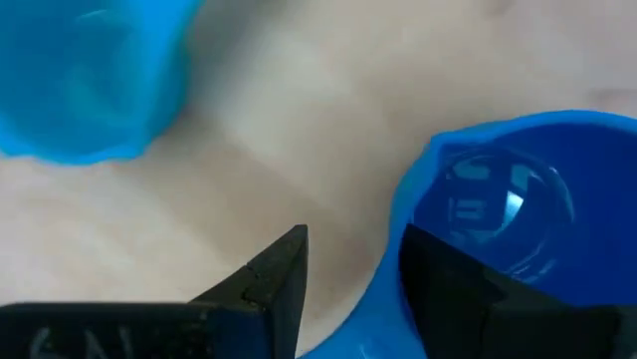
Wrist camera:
Input: Is the blue cup near (508, 208) on the gripper's line, within 30 mm? Answer yes or no.
Output: No
